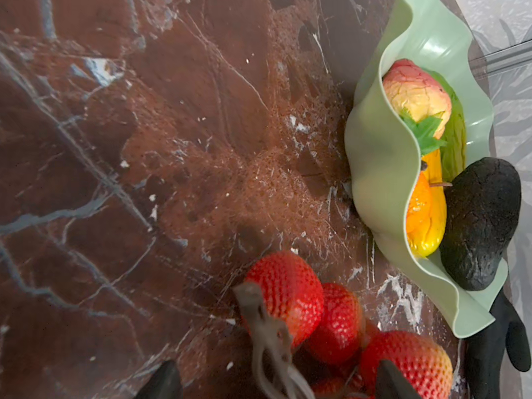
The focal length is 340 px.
Query: How wide do my fingers need to spread to hold the avocado? Round it.
Result: I'd put it at 5 centimetres.
Query: Work out how far the fruit bowl at pixel (x=427, y=37) is from the avocado at pixel (x=484, y=197). Round it.
Result: Just about 13 centimetres.
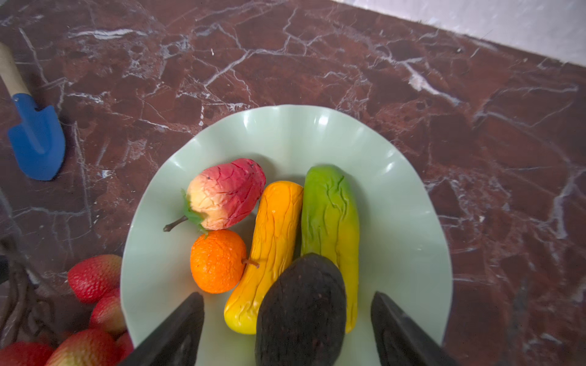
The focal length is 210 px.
Query: How wide do my fingers need to spread to hold the round orange? Round it.
Result: I'd put it at 4 centimetres.
Query: Work out how far the round orange at pixel (x=218, y=252) is from the fruit bowl at pixel (x=291, y=138). Round it.
Result: Just about 11 centimetres.
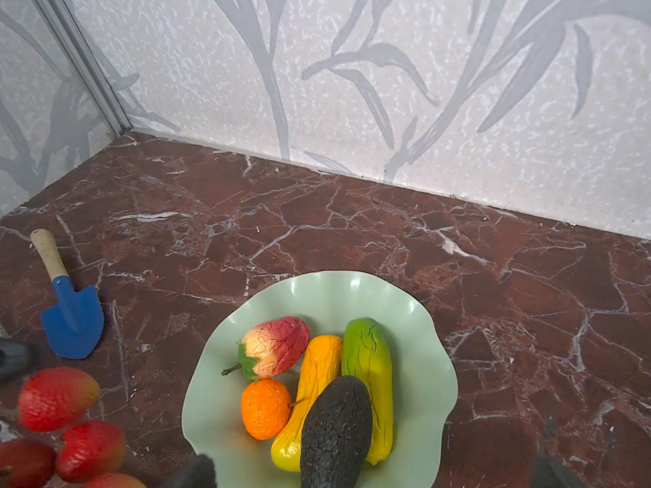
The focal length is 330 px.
Query: Work out how far the avocado at pixel (x=337, y=425) is from the round orange at pixel (x=266, y=398). Round it.
Result: Just about 8 centimetres.
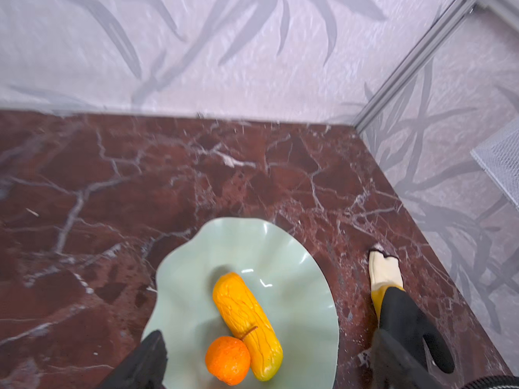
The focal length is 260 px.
Query: Work out how far the fruit bowl at pixel (x=245, y=246) is from the round orange at pixel (x=227, y=357). Round it.
Result: Just about 13 centimetres.
